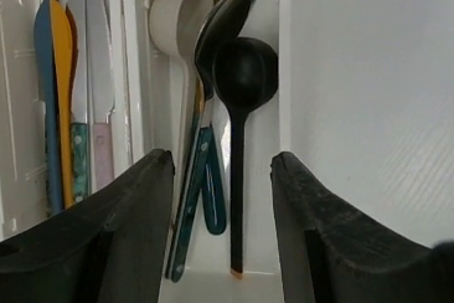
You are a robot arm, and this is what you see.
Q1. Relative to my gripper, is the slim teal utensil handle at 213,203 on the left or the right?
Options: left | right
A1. left

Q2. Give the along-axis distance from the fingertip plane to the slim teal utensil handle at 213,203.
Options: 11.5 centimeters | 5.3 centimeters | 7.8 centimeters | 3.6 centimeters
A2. 7.8 centimeters

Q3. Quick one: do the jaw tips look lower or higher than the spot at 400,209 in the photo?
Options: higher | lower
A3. higher

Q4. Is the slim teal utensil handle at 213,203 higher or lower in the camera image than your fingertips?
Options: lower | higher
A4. lower

